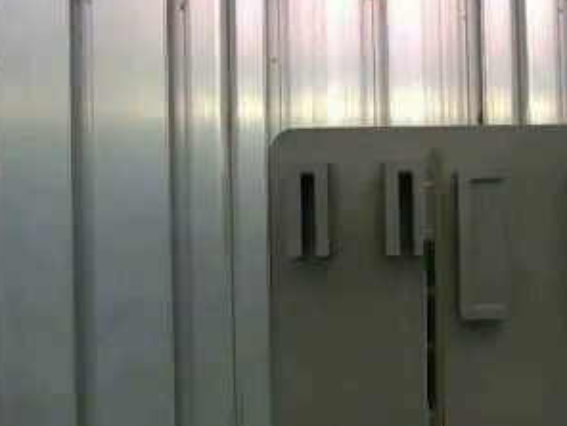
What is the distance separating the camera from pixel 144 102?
1.041 feet

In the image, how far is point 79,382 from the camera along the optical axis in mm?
321

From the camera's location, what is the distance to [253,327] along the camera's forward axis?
0.31m

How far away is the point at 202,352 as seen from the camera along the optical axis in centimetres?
31.5

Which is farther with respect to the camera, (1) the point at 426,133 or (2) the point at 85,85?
(2) the point at 85,85

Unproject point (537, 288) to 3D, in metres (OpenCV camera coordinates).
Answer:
(0.100, 0.030, 0.291)

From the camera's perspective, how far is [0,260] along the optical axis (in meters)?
0.32

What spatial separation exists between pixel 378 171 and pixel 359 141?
0.047 ft

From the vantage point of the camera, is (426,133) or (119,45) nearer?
(426,133)

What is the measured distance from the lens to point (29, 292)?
1.057 feet

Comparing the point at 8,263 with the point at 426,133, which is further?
the point at 8,263

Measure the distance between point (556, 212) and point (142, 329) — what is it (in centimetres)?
17.2

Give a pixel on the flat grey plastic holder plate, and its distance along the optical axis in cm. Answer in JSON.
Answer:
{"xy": [543, 390], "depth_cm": 29.2}

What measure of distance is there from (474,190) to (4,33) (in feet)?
0.66

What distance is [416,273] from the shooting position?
11.69 inches

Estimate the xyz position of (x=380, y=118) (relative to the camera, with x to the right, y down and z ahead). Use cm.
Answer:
(4.0, -3.9, 30.8)

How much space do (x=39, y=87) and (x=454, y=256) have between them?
0.18 m

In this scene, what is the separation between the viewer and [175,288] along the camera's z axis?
1.040 feet
